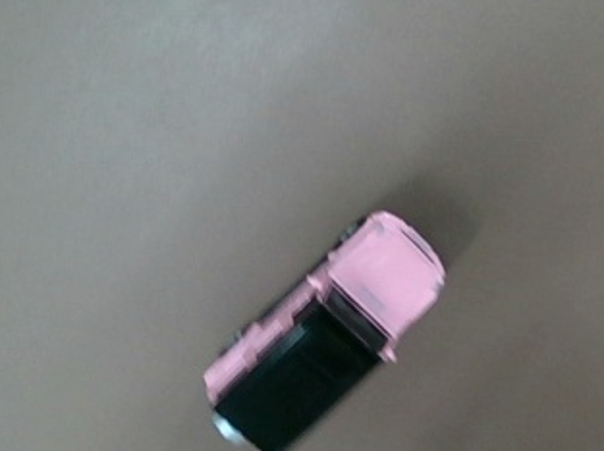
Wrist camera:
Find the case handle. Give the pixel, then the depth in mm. not in frame
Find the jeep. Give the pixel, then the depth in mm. column 330, row 336, 339mm
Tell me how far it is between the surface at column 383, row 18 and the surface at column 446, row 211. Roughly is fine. 100mm
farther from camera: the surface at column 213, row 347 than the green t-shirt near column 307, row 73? can't see any green t-shirt
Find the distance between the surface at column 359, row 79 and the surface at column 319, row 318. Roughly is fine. 119mm
